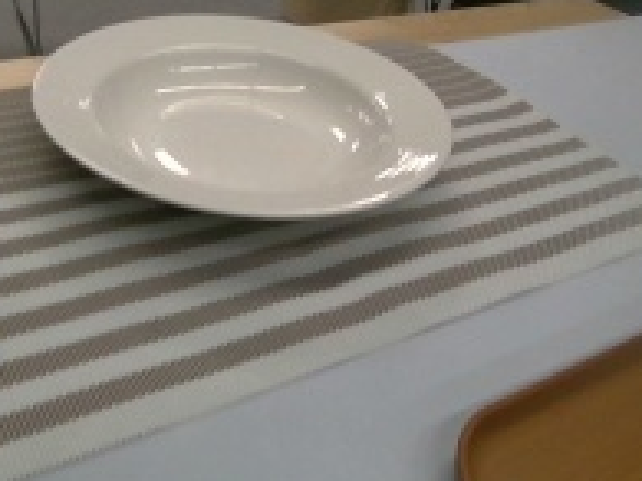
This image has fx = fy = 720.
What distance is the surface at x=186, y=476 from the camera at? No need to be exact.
approximately 22 cm
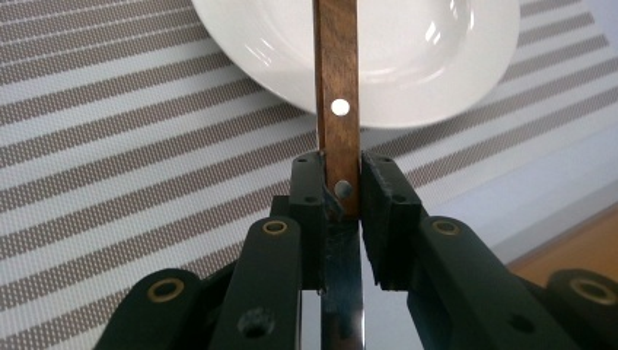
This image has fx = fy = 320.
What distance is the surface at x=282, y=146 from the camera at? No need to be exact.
approximately 19 cm
